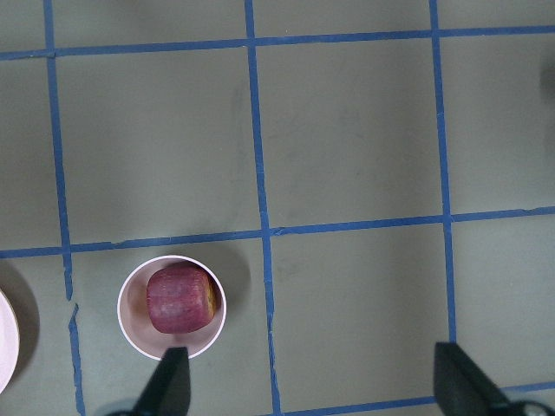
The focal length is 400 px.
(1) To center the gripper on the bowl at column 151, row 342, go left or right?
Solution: I'd say left.
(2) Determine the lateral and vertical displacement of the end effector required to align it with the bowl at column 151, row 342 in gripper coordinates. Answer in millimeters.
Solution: Move the gripper 165 mm to the left and 131 mm down.
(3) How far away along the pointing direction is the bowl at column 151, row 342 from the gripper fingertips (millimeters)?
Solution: Approx. 298 mm.
